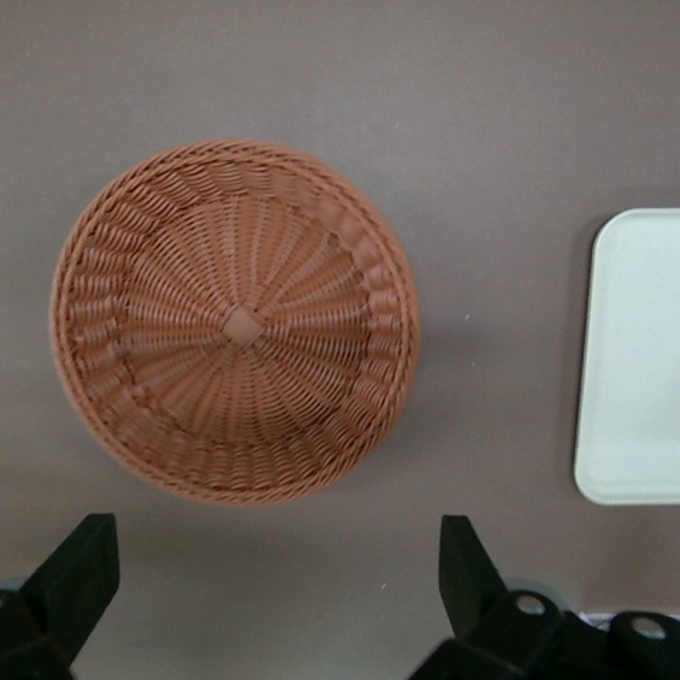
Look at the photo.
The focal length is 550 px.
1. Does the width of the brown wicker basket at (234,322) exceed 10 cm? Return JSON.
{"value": true}
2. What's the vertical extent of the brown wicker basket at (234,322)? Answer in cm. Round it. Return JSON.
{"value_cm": 6}
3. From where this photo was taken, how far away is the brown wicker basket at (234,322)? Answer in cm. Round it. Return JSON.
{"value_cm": 48}
